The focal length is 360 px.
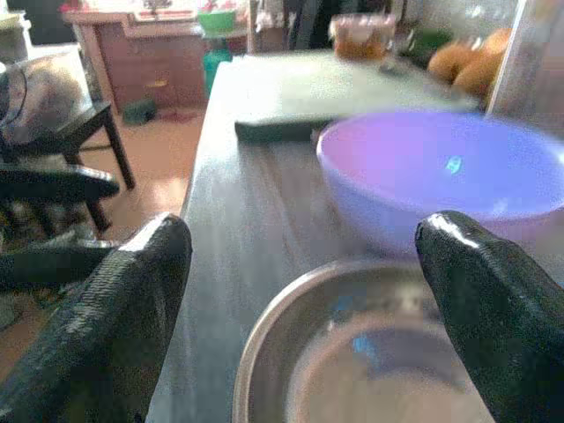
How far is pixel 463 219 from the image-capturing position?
0.088m

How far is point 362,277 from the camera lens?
0.557 feet

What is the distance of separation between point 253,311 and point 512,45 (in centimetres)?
29.9

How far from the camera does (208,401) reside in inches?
5.76

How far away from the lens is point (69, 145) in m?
1.082

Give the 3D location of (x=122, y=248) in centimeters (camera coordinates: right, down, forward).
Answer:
(-3.3, 0.9, 7.3)

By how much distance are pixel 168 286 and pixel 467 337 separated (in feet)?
0.220

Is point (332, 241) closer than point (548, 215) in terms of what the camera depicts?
No

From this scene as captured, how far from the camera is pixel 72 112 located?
119.6cm

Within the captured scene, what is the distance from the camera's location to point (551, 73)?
293mm

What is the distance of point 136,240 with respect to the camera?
77mm

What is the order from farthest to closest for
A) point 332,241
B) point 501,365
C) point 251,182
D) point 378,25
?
point 378,25 > point 251,182 > point 332,241 > point 501,365

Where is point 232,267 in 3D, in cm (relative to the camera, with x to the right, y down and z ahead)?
(-3.0, 3.7, 21.2)

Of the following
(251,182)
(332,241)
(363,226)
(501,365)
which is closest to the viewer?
(501,365)

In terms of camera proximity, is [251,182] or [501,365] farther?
[251,182]

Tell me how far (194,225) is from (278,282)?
3.20 inches

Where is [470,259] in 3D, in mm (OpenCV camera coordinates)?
(40, 12, 75)

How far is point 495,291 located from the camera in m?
0.067

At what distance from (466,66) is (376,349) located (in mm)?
458

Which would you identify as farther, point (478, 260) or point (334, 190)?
point (334, 190)

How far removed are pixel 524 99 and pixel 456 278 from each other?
0.310 meters

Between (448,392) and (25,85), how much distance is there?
1.274 m

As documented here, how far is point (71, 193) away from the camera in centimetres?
27.0
